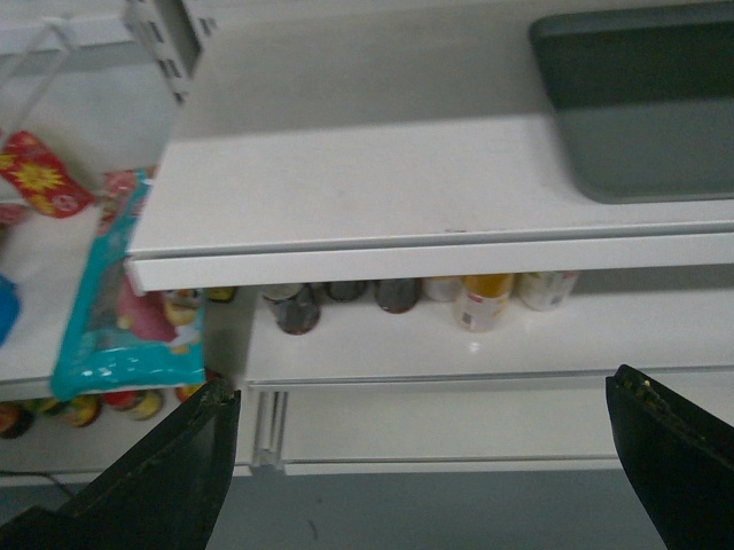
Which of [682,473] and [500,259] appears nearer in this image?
[682,473]

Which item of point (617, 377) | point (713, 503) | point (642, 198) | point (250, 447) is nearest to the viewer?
point (713, 503)

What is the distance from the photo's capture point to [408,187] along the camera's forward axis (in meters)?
0.36

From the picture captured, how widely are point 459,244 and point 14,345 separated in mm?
594

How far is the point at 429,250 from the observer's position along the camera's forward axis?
0.33 m

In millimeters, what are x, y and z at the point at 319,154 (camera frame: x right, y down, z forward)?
(-50, -110, 387)

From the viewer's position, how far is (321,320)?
0.64 meters

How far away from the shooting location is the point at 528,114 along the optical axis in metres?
0.39

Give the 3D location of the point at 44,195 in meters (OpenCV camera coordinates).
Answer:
(-0.484, -0.130, 0.664)

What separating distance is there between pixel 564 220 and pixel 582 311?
0.32m

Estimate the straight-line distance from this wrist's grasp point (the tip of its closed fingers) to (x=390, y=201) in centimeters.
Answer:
26.5

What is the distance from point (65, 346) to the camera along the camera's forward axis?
0.55 meters

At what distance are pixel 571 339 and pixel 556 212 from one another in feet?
1.02

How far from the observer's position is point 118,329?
542mm

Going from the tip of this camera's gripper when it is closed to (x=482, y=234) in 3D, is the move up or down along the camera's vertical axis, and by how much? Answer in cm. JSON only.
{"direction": "up", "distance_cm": 5.9}

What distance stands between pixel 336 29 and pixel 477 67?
0.530 ft

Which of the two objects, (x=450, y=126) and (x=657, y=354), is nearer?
(x=450, y=126)

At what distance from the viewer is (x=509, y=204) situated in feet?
1.11

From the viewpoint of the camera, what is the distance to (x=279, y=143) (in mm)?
400

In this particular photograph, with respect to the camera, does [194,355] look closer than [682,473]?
No

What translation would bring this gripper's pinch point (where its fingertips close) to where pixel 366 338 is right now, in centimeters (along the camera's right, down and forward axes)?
(-2.6, 4.9, 52.0)

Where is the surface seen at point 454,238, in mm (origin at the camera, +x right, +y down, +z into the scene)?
(54, -33, 332)

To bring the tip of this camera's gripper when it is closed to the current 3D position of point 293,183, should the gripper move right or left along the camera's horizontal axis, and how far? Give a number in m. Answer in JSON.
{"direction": "left", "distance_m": 0.078}

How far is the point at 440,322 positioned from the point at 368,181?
30.2 cm

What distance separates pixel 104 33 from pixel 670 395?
0.64 meters

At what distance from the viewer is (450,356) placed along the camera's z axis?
597 mm

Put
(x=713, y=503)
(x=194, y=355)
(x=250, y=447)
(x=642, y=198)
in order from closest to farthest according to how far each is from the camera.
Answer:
(x=713, y=503)
(x=642, y=198)
(x=194, y=355)
(x=250, y=447)
